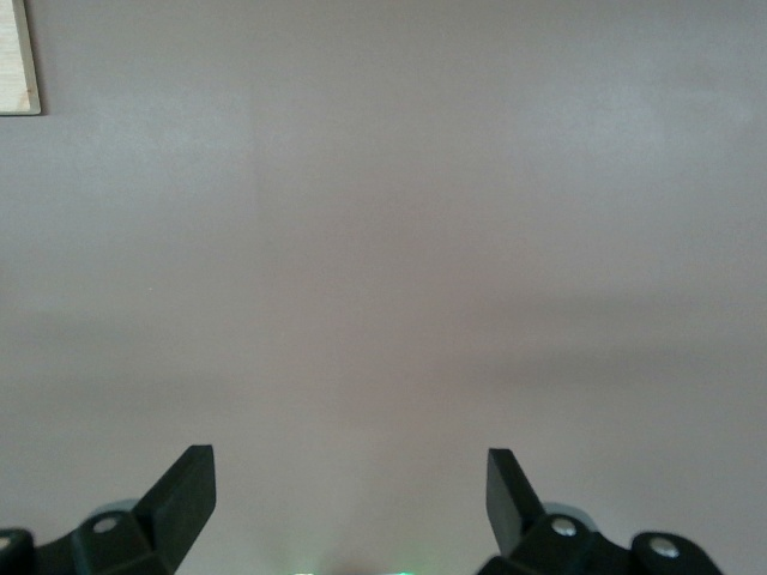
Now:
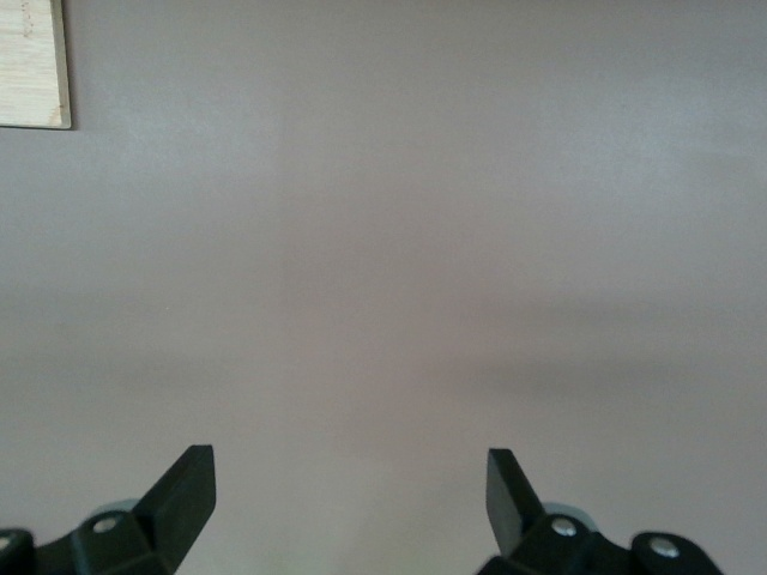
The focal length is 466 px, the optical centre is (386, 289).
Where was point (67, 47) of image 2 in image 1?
[30, 30]
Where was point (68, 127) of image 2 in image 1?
[38, 112]
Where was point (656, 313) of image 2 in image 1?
[638, 265]
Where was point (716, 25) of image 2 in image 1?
out of view
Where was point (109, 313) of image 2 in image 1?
[92, 297]
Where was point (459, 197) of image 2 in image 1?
[432, 158]
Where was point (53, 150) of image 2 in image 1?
[25, 136]
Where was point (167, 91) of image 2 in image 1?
[133, 70]
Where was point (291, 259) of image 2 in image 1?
[269, 232]
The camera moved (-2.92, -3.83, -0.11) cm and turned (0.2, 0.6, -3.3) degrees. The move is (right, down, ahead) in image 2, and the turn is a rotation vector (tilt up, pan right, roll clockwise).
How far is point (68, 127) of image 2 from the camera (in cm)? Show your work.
Same point in image 1: (38, 112)
Lens distortion: small
Without the rotation = (38, 112) rotated by (-0.2, -0.6, 3.3) degrees = (42, 92)
Shift in y = 92 - 127 = -35 px
Pixels from centre = 92 - 289 = -197 px
Depth = (focal length * move down - pixels from centre * move ahead) / shift = (466 * (-3.83) - (-197) * (-0.11)) / (-35) = (-1784.78 - 21.67) / (-35) = -1806.45 / (-35) = 51.6 cm
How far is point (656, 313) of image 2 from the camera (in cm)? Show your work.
Same point in image 1: (638, 265)
Lens distortion: small
Without the rotation = (638, 265) rotated by (-0.2, -0.6, 3.3) degrees = (633, 281)
Shift in y = 281 - 313 = -32 px
Pixels from centre = 281 - 289 = -8 px
Depth = (focal length * move down - pixels from centre * move ahead) / shift = (466 * (-3.83) - (-8) * (-0.11)) / (-32) = (-1784.78 - 0.88) / (-32) = -1785.66 / (-32) = 55.8 cm
